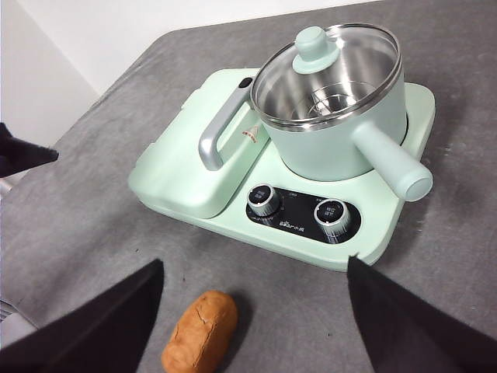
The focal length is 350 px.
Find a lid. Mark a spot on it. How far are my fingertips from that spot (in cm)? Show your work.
Where the fingertips would meet: pixel (257, 269), depth ≈ 12.3 cm
Lid: pixel (338, 69), depth ≈ 36.4 cm
Ahead = object depth - fingertip depth = 36.4 - 12.3 = 24.1 cm
Right of the fingertips ≈ 8.6 cm
Down from the fingertips ≈ -15.0 cm
Total distance = √(ahead² + right² + down²) = √(24.1² + 8.6² + (-15.0)²) = 29.7 cm
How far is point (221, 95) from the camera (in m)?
0.52
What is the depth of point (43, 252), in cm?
60.2
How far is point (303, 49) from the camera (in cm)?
34.3
